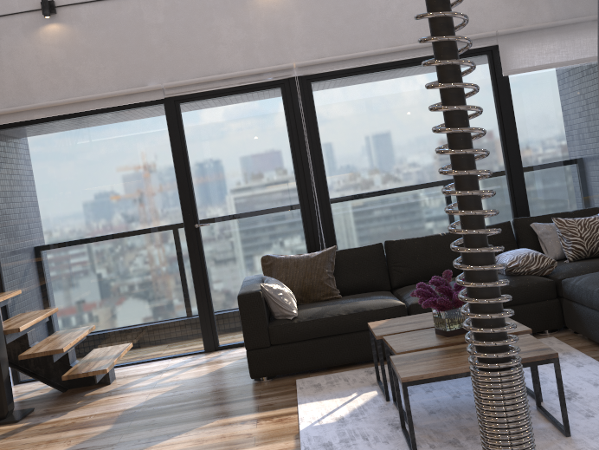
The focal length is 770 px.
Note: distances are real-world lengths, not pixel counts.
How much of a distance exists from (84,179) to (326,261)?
6.86 ft

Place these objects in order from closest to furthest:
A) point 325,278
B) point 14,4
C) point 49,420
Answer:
point 49,420
point 325,278
point 14,4

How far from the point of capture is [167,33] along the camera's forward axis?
5.98 metres

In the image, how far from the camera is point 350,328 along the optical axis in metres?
4.88

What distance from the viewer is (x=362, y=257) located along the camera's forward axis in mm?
5610

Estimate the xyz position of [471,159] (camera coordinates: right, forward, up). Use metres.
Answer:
(0.08, 0.35, 0.03)

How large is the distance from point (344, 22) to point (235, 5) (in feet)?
2.85

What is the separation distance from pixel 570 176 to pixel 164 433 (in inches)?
152

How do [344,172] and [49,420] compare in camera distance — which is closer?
[49,420]

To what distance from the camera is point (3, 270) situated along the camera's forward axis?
6.11m

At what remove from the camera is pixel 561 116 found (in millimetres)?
6160

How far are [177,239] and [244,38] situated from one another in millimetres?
1674

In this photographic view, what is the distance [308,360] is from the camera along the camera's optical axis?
4.89m

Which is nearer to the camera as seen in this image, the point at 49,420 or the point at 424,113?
the point at 49,420

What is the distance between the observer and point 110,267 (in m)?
6.12

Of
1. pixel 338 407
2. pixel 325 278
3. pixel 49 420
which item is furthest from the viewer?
pixel 325 278

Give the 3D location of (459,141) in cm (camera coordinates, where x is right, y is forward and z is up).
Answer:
(7, 35, 4)

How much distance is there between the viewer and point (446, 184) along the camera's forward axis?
243 inches

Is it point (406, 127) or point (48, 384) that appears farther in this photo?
point (406, 127)

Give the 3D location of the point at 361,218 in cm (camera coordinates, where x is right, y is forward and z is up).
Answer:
(50, 617, 5)

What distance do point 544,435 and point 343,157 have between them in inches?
130

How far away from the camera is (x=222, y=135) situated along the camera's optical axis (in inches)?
241

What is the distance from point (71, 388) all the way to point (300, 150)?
2479mm
